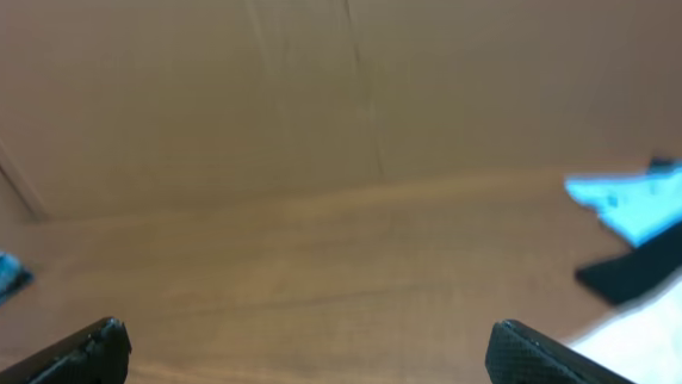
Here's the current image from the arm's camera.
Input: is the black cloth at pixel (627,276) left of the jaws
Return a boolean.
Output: false
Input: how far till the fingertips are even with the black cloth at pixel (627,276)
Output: 0.207 meters
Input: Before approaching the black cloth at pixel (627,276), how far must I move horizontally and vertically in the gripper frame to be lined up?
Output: 0.279 meters right / 0.131 meters down
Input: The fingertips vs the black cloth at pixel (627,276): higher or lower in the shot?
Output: lower
